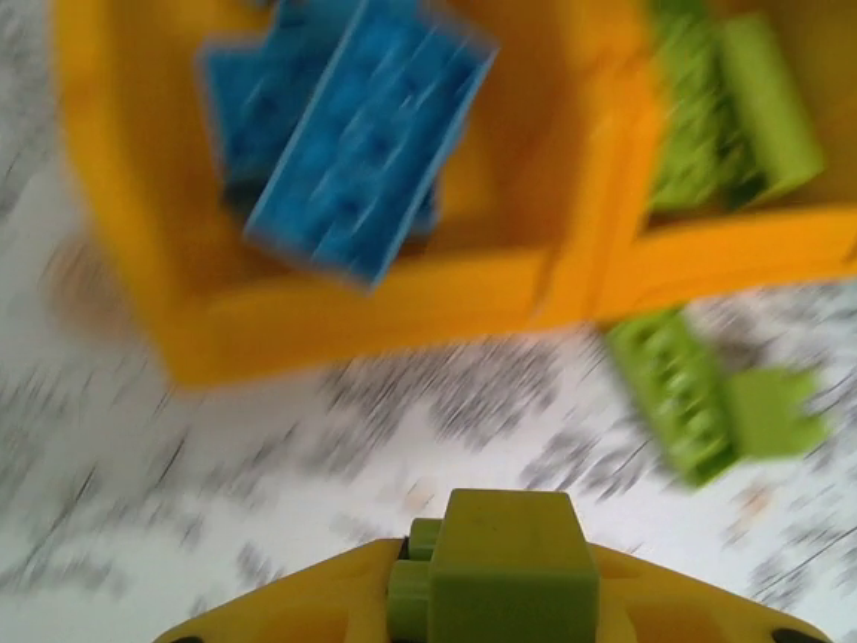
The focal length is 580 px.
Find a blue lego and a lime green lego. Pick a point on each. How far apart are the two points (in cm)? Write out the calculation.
Blue lego: pixel (375, 134), depth ~ 13.3 cm
Lime green lego: pixel (775, 427), depth ~ 19.2 cm
Gap in the image plane ~ 14.4 cm
Depth gap = 19.2 - 13.3 = 5.9 cm
Distance = sqrt(gap in the image plane**2 + depth gap**2) = sqrt(14.4**2 + 5.9**2) = 15.6 cm
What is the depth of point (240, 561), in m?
0.17
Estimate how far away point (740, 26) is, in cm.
20.7
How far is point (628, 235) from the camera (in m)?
0.16
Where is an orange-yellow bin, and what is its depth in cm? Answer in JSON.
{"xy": [548, 238], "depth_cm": 17.0}
